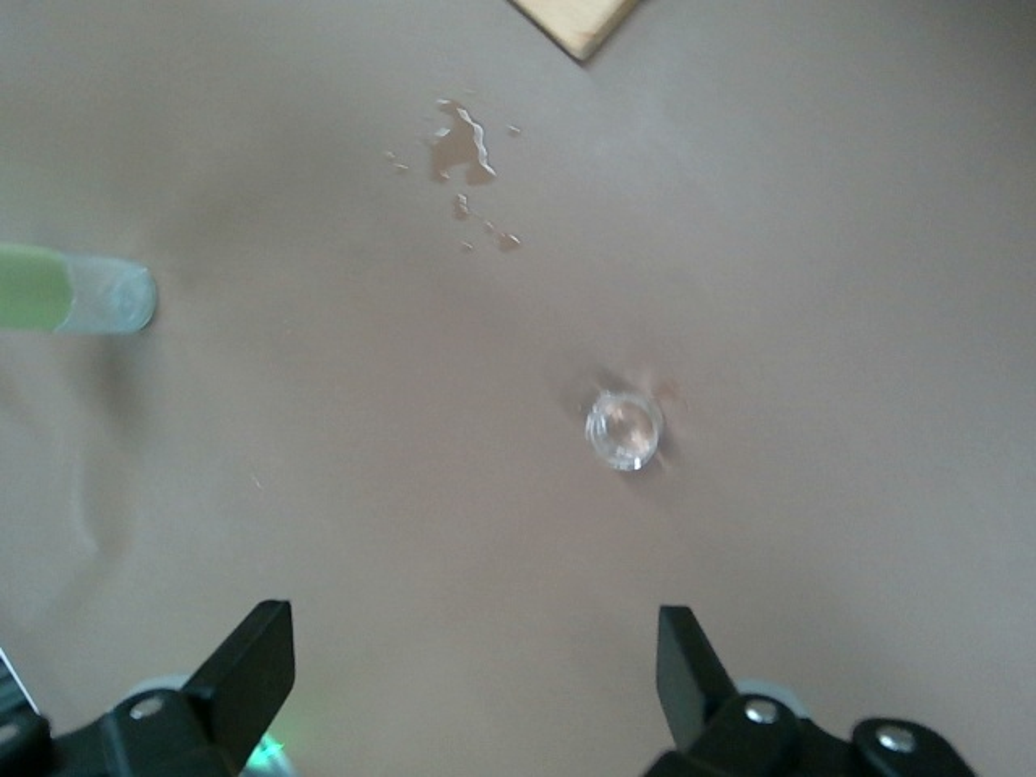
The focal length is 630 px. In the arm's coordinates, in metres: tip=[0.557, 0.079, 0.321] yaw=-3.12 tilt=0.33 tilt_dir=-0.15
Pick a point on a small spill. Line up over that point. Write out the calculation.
Small spill: pixel (458, 146)
Going straight down, the gripper lands at: (643, 444)
Offset right in the picture: about -0.146 m
Offset up in the picture: about 0.236 m
Picture right, in the arm's axes = (cos(yaw), sin(yaw)) = (cos(-3.12), sin(-3.12)) = (-1.000, -0.022)
Picture up, in the arm's axes = (-sin(yaw), cos(yaw)) = (0.022, -1.000)
Move = offset right * picture right + offset up * picture up = -0.146 * (-1.000, -0.022) + 0.236 * (0.022, -1.000) = (0.151, -0.233) m
New position = tip + move = (0.557, 0.079) + (0.151, -0.233) = (0.708, -0.154) m
Length of the move = sqrt(0.151^2 + (-0.233)^2) = 0.278 m
Already lined up (within 0.02 m)? 0.278 >= 0.02, so no
